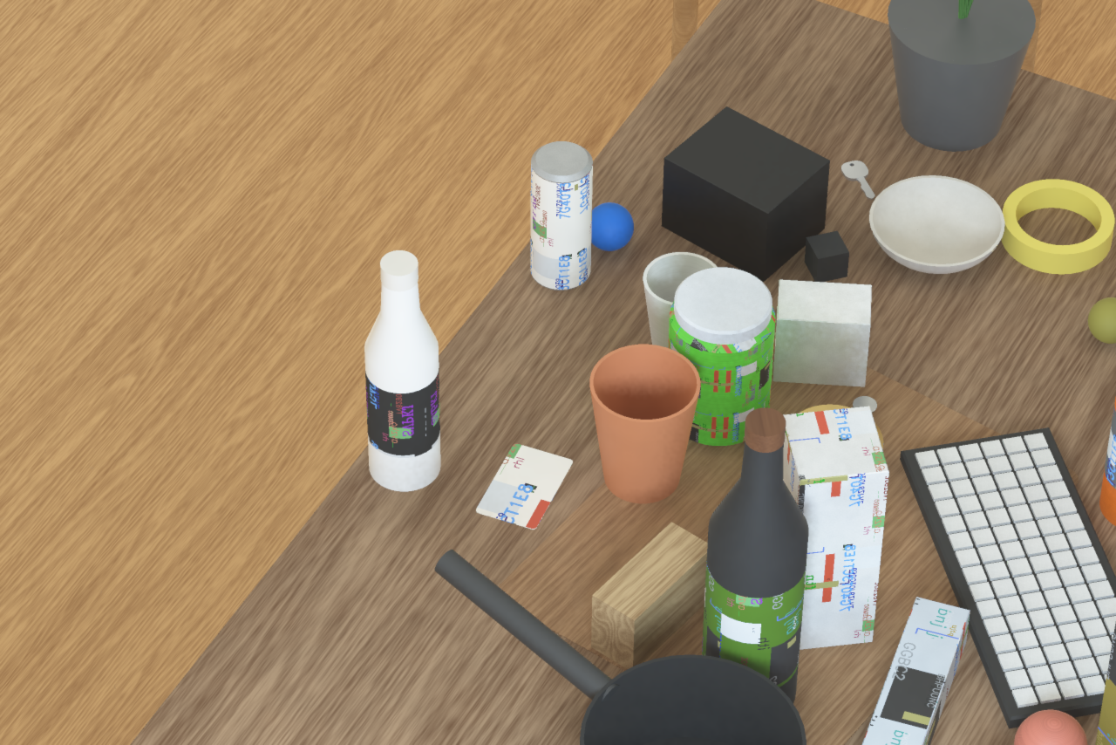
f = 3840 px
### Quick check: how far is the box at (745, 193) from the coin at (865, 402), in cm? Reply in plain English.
Approximately 22 cm.

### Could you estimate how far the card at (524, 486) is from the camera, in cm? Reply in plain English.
Maybe 319 cm.

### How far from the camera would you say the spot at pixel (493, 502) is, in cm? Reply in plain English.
318 cm, roughly.

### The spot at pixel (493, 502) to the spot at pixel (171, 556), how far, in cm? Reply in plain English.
Around 91 cm.

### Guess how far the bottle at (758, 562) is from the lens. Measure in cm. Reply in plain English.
Estimated at 288 cm.

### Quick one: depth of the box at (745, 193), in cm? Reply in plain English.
Around 333 cm.

